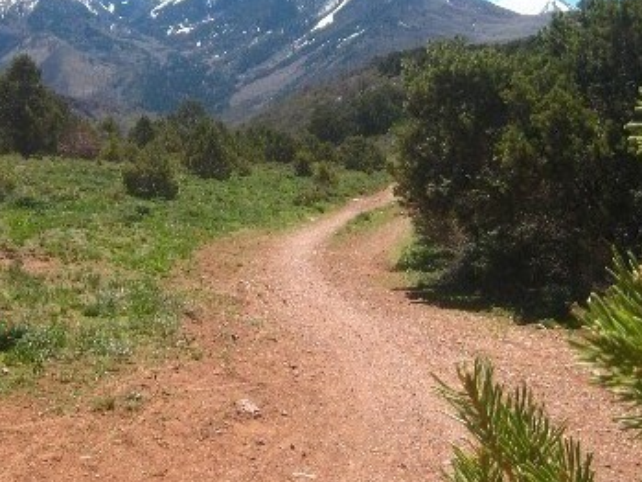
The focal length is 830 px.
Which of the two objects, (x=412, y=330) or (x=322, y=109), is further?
(x=322, y=109)

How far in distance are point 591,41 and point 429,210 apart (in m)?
4.63

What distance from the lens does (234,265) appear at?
63.2 ft

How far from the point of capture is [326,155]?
54.6 m

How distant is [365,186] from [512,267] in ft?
83.6

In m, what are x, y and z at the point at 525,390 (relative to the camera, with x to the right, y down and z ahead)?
(0.33, 0.24, 1.44)

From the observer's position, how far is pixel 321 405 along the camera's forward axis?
395 inches

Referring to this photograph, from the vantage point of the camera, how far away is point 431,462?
8411 millimetres

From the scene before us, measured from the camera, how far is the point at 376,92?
76670 mm

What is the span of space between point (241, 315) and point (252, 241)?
9433 mm

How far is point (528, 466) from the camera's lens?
1.38 meters

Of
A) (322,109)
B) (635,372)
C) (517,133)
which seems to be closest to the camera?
(635,372)

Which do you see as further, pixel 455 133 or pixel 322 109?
pixel 322 109

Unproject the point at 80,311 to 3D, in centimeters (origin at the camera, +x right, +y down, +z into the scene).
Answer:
(-385, 112, 1304)

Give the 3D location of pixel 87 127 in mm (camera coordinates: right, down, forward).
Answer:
(-16057, -7743, 54994)

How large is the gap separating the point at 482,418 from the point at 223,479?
22.4ft

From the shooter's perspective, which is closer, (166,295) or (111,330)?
(111,330)

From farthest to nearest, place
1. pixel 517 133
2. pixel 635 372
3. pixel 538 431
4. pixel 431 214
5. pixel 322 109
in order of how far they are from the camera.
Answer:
pixel 322 109 > pixel 431 214 > pixel 517 133 > pixel 538 431 > pixel 635 372

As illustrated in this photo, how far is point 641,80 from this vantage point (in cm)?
1352

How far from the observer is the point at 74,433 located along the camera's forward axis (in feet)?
27.9

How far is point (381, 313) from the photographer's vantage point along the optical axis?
15031 millimetres

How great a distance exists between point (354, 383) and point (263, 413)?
169 cm

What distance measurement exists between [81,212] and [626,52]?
56.8ft
